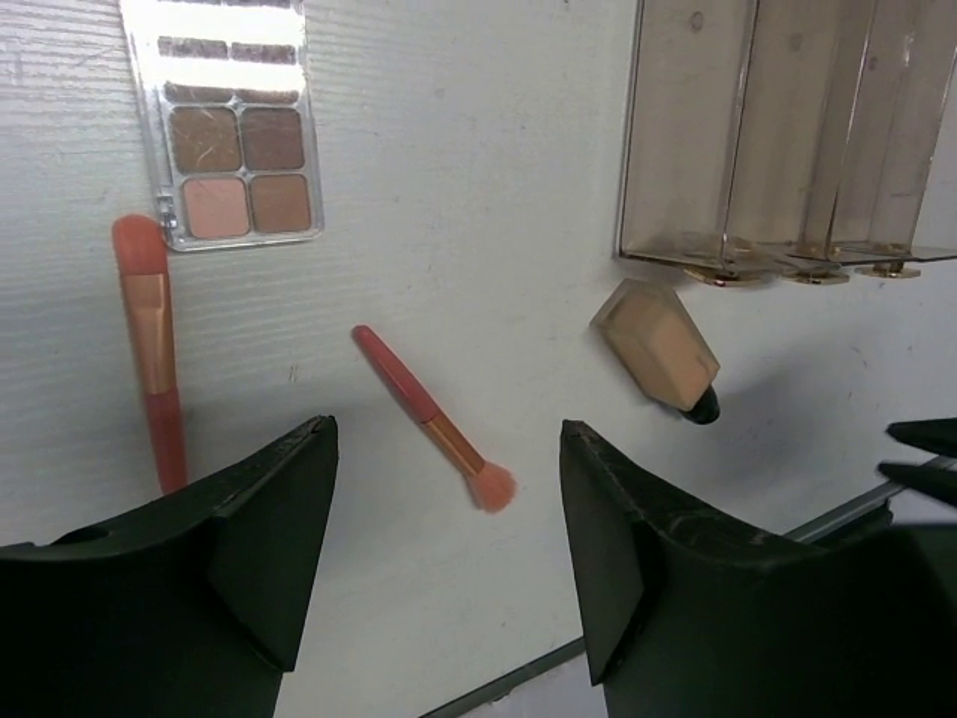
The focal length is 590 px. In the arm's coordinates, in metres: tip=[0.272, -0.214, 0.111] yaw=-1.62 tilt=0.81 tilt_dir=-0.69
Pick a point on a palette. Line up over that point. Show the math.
Palette: at (217, 63)
Going straight down, the gripper lands at: (322, 352)
Gap right in the image ≈ -0.030 m
Gap up in the image ≈ 0.099 m
Image right, in the arm's axes = (cos(yaw), sin(yaw)) = (cos(-1.62), sin(-1.62)) = (-0.049, -0.999)
Image up, in the arm's axes = (-sin(yaw), cos(yaw)) = (0.999, -0.049)
Move = gap right · image right + gap up · image up = -0.030 · (-0.049, -0.999) + 0.099 · (0.999, -0.049) = (0.100, 0.025) m
New position = tip + move = (0.272, -0.214) + (0.100, 0.025) = (0.372, -0.189) m
Length of the move = √(0.100² + 0.025²) = 0.103 m
Lined up before the move (within 0.02 m)? 0.103 ≥ 0.02, so no
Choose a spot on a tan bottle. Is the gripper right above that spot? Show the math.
Tan bottle: at (646, 325)
Going straight down, the gripper lands at: (322, 352)
Gap right in the image ≈ 0.150 m
Gap up in the image ≈ -0.001 m
Image right, in the arm's axes = (cos(yaw), sin(yaw)) = (cos(-1.62), sin(-1.62)) = (-0.049, -0.999)
Image up, in the arm's axes = (-sin(yaw), cos(yaw)) = (0.999, -0.049)
Move = gap right · image right + gap up · image up = 0.150 · (-0.049, -0.999) + (-0.001) · (0.999, -0.049) = (-0.008, -0.150) m
New position = tip + move = (0.272, -0.214) + (-0.008, -0.150) = (0.264, -0.364) m
Length of the move = √((-0.008)² + (-0.150)²) = 0.150 m
Lined up (within 0.02 m)? 0.150 ≥ 0.02, so no
